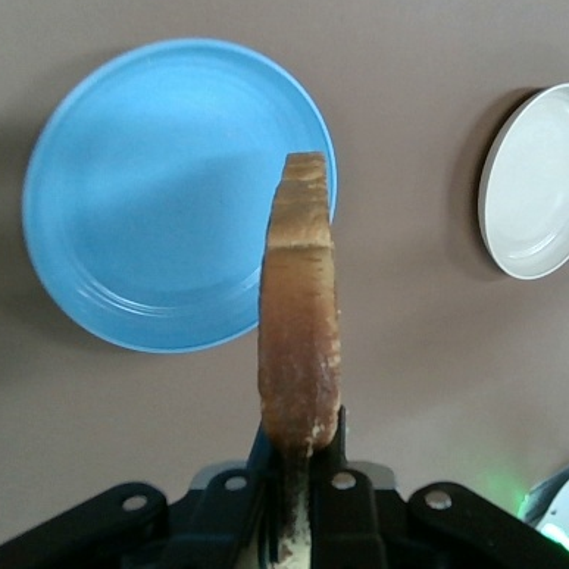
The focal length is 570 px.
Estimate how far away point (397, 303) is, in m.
0.515
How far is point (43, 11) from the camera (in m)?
0.294
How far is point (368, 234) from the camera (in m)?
0.470
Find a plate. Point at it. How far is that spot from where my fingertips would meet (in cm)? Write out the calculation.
Where the fingertips would meet: at (302, 438), depth ~ 16.4 cm
Plate: at (159, 160), depth ~ 34.4 cm
Ahead = object depth - fingertip depth = 34.4 - 16.4 = 18.0 cm
Right of the fingertips ~ -9.8 cm
Down from the fingertips ~ -10.0 cm
Straight-line distance = sqrt(ahead**2 + right**2 + down**2) = sqrt(18.0**2 + (-9.8)**2 + (-10.0)**2) = 22.8 cm
